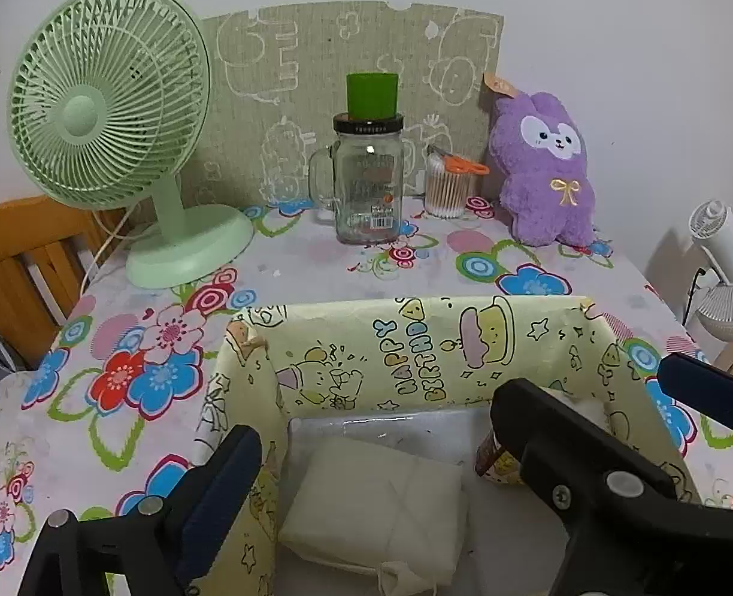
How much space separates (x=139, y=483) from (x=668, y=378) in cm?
31.0

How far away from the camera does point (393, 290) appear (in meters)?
0.351

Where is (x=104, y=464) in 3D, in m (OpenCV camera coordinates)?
(-0.200, 0.117, 0.203)

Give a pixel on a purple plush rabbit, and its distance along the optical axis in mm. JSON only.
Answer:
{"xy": [548, 166], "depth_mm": 386}

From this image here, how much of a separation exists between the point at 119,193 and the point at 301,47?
28.4 cm

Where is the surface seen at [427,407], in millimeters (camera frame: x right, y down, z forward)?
(37, 67, 219)

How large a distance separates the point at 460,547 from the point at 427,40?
20.56 inches

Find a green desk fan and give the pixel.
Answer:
(112, 108)

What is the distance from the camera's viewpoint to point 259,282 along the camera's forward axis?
14.48 inches

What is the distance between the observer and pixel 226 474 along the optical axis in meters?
0.087

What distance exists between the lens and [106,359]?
286 mm

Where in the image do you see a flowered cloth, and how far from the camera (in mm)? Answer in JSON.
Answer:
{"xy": [112, 329], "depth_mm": 318}

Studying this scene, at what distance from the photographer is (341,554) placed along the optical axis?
0.465ft

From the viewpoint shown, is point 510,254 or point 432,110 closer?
point 510,254

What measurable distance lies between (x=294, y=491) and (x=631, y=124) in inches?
26.99

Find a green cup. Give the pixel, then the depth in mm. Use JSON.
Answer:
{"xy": [372, 93], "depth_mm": 322}

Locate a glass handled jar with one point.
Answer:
(364, 185)

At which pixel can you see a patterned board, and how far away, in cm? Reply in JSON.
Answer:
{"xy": [304, 59], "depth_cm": 40.0}

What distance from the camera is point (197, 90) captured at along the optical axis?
0.811 feet

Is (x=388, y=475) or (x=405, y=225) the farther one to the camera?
(x=405, y=225)

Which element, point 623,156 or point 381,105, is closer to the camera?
point 381,105

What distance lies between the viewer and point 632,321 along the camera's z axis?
1.011ft

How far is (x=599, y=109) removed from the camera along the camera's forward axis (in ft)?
1.452
